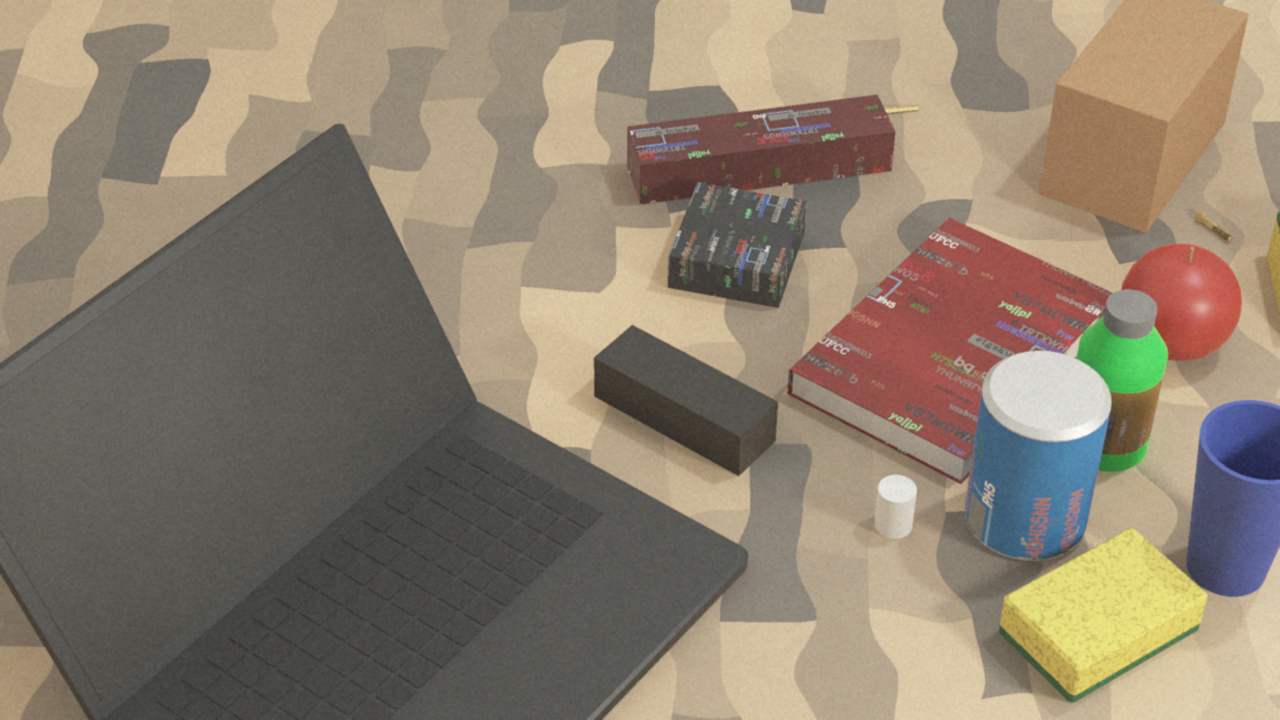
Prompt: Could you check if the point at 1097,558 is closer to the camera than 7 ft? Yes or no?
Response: Yes

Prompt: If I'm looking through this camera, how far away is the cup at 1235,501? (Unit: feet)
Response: 4.2

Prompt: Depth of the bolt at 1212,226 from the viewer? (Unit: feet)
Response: 5.2

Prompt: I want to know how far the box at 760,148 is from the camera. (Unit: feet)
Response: 5.3

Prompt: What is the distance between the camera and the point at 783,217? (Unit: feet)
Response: 5.1

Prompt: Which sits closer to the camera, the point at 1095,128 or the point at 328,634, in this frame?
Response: point at 328,634

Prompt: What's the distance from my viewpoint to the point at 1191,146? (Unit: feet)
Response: 5.3

